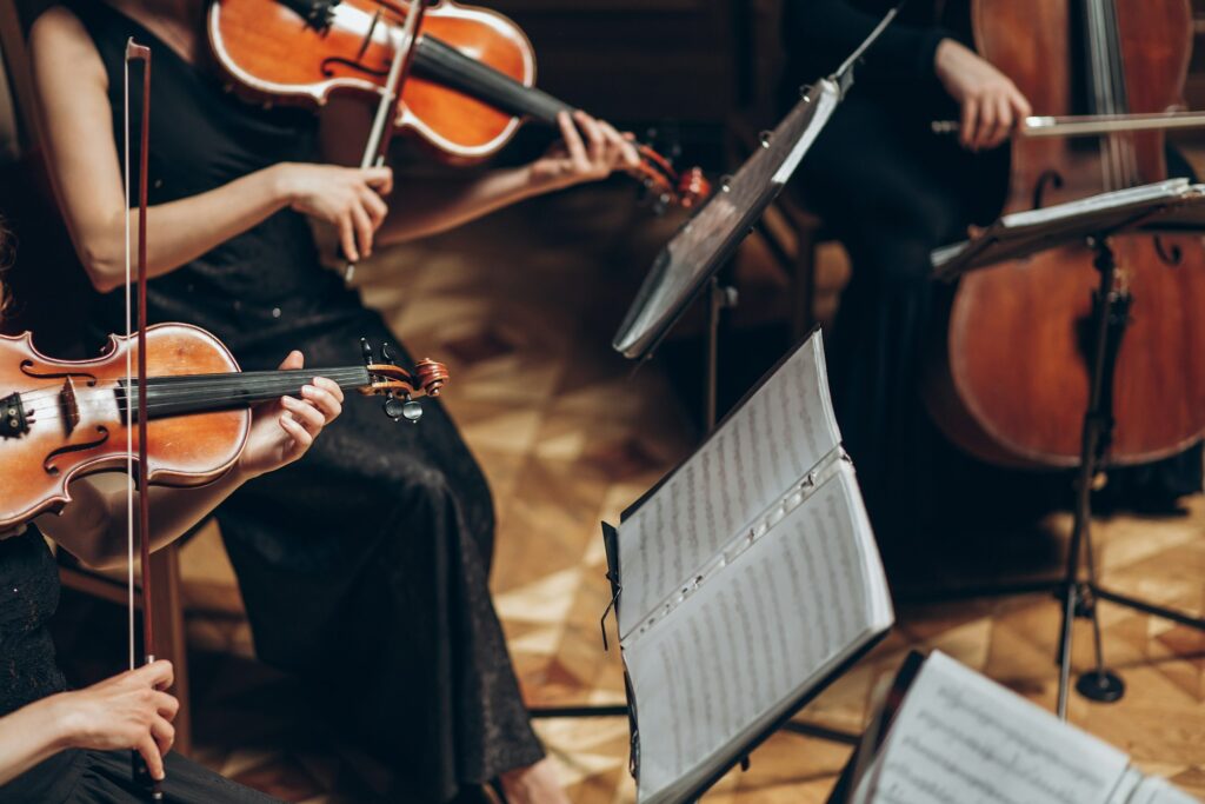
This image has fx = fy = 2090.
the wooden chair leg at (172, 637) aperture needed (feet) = 0.1
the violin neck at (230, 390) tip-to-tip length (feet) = 0.9
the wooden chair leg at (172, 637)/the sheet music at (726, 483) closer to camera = sheet music
